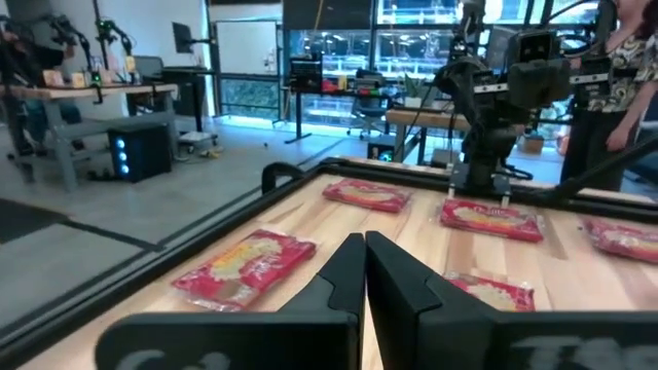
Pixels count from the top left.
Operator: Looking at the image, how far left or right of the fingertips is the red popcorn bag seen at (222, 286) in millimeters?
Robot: Looks like 137 mm left.
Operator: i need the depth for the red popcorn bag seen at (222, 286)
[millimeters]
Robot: Looks like 382 mm.
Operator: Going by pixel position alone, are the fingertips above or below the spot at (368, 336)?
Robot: The fingertips appear above the spot at (368, 336) in the image.
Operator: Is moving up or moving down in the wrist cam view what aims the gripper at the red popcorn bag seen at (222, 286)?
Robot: Shift down, then it points at the red popcorn bag seen at (222, 286).
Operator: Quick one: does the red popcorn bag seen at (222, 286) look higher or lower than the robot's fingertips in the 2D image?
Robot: The red popcorn bag seen at (222, 286) is lower in the 2D image.
